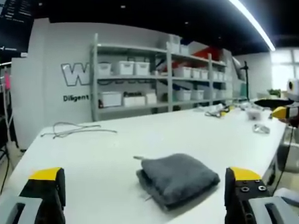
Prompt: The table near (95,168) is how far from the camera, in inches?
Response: 17.8 in

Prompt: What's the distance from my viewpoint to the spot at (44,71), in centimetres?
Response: 234.1 cm

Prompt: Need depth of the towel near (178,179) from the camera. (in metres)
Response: 0.319 m

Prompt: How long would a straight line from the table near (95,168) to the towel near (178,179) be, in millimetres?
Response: 300 mm

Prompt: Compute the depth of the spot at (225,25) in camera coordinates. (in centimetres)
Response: 327.6 cm

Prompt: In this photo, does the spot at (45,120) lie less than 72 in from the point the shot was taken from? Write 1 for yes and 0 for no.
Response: 0

